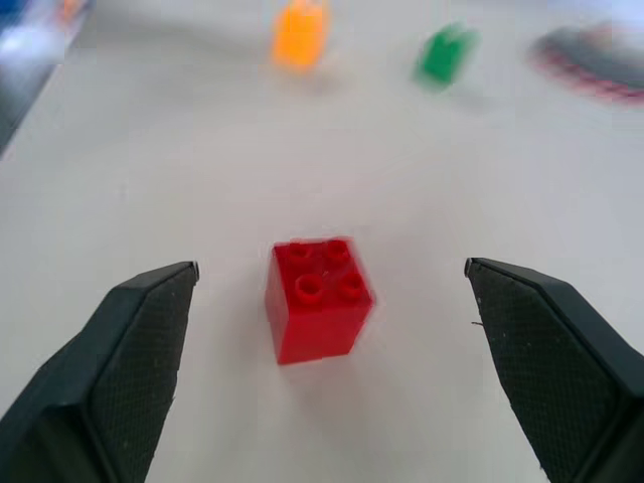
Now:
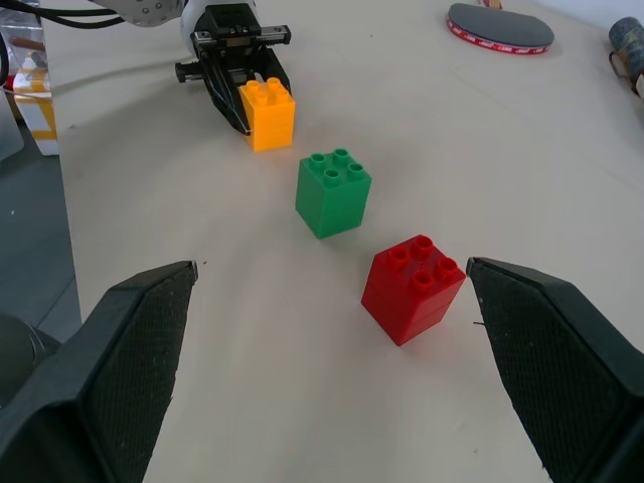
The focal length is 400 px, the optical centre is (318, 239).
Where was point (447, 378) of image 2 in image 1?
[317, 426]
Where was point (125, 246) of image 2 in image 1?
[54, 171]
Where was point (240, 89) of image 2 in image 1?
moved
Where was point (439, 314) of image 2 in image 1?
[342, 344]
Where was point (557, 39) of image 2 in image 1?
out of view
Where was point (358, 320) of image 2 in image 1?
[250, 322]
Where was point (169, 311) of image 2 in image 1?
on the gripper
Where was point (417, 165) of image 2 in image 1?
[418, 178]
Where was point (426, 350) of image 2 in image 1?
[311, 383]
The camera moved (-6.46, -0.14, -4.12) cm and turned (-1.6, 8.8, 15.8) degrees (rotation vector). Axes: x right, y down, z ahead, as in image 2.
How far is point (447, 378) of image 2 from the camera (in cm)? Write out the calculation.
Match in image 1: (317, 426)
Lens distortion: small
With the camera's turn undone = (317, 426) rotated by (1.6, -8.8, -15.8) degrees = (306, 415)
Shift in x = 306 - 447 = -141 px
Pixels from centre = 306 - 318 = -12 px
Depth = (focal length * move right - pixels from centre * move ahead) / shift = (400 * (-6.46) - (-12) * (-4.12)) / (-141) = (-2584 - 49.44) / (-141) = -2633.44 / (-141) = 18.7 cm
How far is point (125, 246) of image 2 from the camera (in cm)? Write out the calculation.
Match in image 1: (54, 171)
Lens distortion: small
With the camera's turn undone = (54, 171) rotated by (1.6, -8.8, -15.8) degrees = (-57, 244)
Shift in x = -57 - 125 = -182 px
Pixels from centre = -57 - 318 = -375 px
Depth = (focal length * move right - pixels from centre * move ahead) / shift = (400 * (-6.46) - (-375) * (-4.12)) / (-182) = (-2584 - 1545) / (-182) = -4129 / (-182) = 22.7 cm
